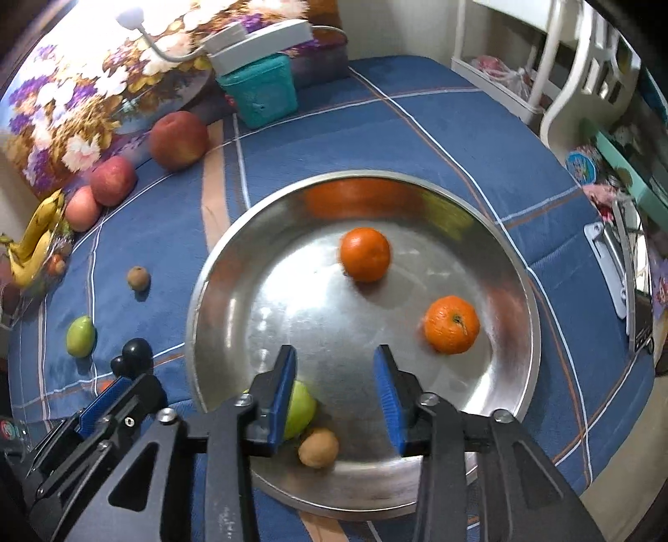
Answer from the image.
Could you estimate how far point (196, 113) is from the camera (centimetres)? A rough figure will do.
Roughly 27 cm.
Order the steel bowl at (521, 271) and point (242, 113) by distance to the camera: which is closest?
The steel bowl at (521, 271) is closer.
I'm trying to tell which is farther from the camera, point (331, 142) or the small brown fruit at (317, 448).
I'd go with point (331, 142).
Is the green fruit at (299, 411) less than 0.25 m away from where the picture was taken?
yep
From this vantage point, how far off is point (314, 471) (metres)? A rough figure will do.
About 0.13 m.
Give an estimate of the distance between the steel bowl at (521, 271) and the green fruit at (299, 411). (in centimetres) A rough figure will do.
17 cm or so.
